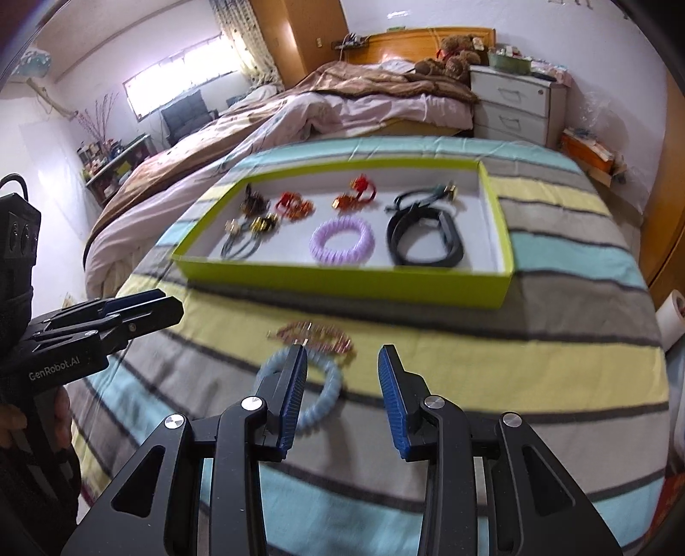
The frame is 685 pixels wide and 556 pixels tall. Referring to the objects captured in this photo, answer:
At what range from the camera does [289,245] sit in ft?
0.756

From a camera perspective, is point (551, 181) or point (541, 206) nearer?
point (541, 206)

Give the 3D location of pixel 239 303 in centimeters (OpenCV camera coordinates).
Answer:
(-8.1, 1.3, 20.1)

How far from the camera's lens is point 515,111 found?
29.58 inches

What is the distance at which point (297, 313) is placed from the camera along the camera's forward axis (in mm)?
182

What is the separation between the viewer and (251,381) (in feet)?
0.509

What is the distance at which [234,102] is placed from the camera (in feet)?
7.030

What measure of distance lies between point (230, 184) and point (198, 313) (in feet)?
0.859

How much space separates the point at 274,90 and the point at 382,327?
2846 millimetres

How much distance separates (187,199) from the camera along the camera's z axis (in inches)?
23.15

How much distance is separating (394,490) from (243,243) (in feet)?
0.792

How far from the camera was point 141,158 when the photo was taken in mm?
1731

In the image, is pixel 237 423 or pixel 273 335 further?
pixel 273 335

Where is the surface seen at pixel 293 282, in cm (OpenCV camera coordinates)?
(-3.2, -0.4, 18.2)

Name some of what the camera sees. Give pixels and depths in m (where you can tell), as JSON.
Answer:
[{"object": "pink hair clip", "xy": [317, 334], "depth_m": 0.164}, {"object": "pale blue coil bracelet", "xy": [330, 387]}]

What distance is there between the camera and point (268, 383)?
90mm

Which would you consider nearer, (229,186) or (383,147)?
(383,147)

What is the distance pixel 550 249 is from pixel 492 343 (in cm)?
10.8
